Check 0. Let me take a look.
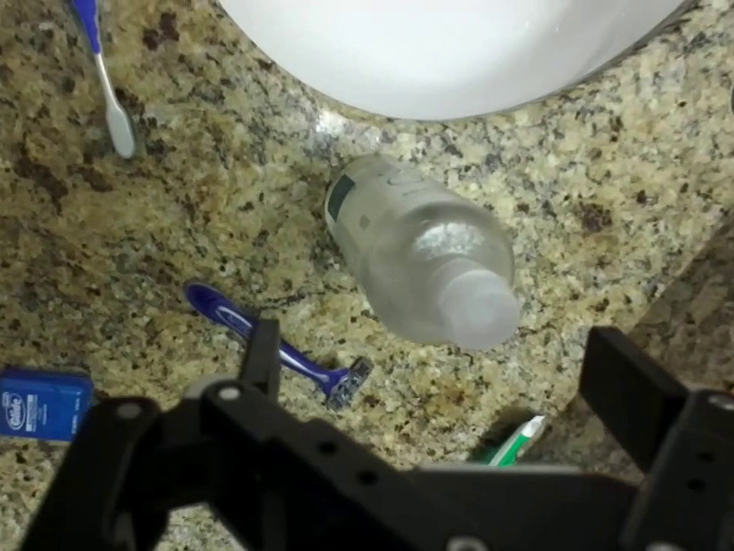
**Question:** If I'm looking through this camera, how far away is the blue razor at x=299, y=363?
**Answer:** approx. 32.9 cm

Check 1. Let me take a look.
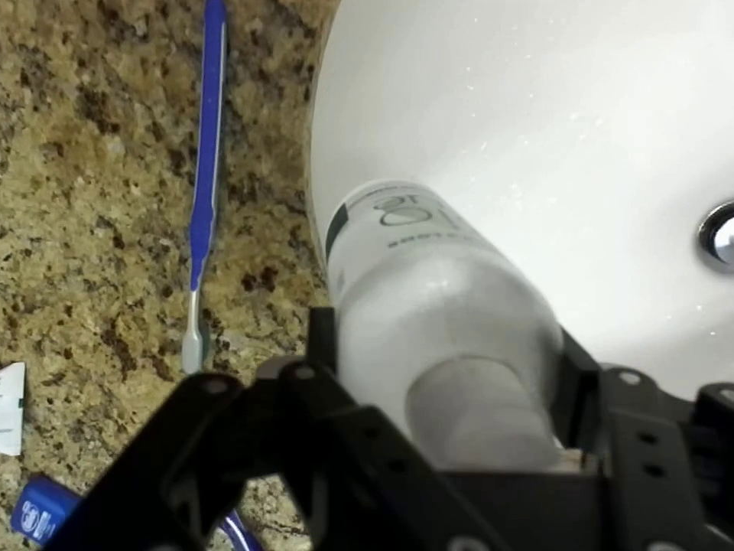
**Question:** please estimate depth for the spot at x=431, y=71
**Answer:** approx. 25.9 cm

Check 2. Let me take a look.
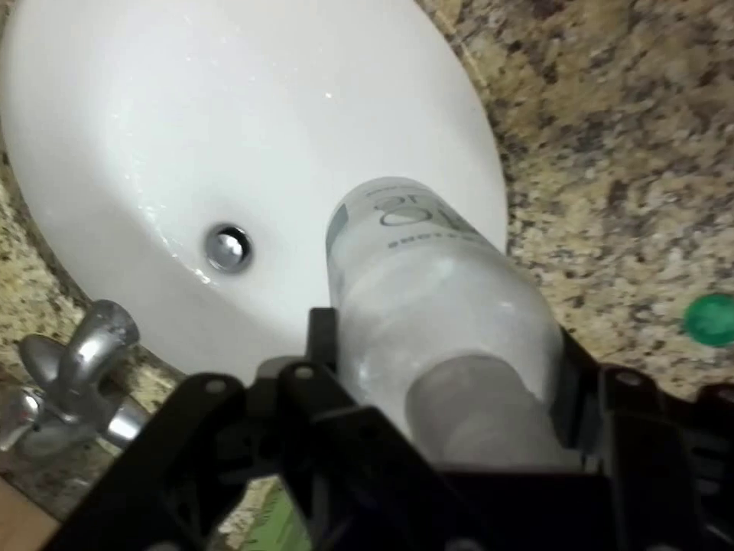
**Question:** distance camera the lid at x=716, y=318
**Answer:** approx. 35.8 cm

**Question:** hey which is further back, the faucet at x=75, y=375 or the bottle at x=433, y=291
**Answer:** the faucet

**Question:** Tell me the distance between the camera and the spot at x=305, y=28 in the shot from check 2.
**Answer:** approx. 36.0 cm

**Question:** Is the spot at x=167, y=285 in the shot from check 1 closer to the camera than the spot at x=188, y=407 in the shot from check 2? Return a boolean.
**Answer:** false

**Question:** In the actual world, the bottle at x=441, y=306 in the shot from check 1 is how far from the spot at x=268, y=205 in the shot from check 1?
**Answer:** approx. 16.4 cm

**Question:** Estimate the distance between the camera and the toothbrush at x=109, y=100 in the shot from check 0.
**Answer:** approx. 26.4 cm

